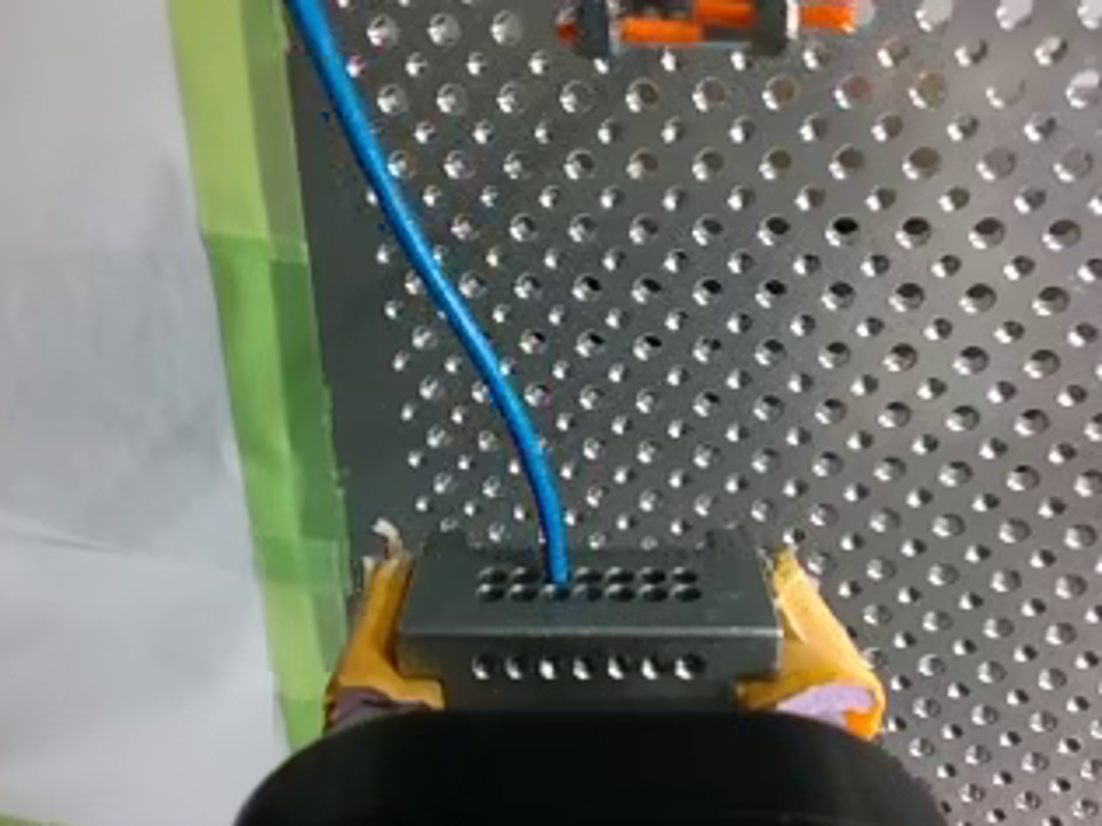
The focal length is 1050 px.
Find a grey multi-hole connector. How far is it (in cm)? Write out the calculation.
Location: (634, 638)
Edge pixels: (404, 619), (774, 619)
Span in the image = 774 − 404 = 370 px
Actual span ≈ 4.0 cm
Distance = focal length × actual span ÷ span in the image = 1050 × 4.0 ÷ 370 = 11.4 cm
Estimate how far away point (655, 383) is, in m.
0.356
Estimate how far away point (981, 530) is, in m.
0.351
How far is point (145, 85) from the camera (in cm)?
35.3
